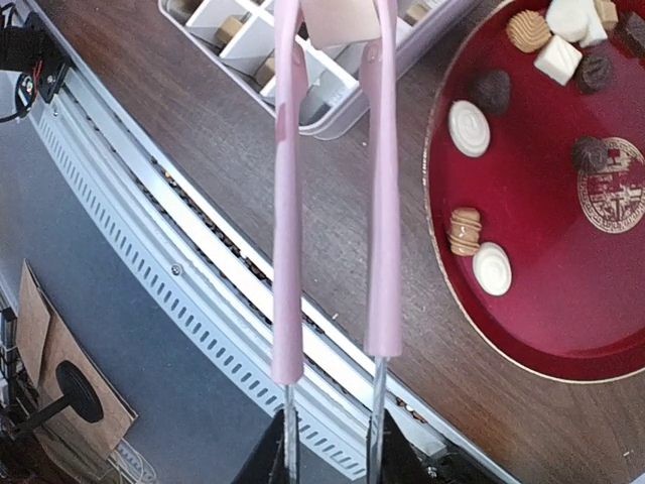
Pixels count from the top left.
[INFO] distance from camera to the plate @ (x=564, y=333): 220 millimeters.
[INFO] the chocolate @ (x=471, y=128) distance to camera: 201 millimeters.
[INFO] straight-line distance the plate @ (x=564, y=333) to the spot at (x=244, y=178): 289 millimeters.
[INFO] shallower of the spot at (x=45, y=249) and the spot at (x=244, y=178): The spot at (x=244, y=178).
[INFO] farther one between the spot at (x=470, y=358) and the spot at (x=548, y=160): The spot at (x=470, y=358).
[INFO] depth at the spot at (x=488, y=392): 249 millimeters.
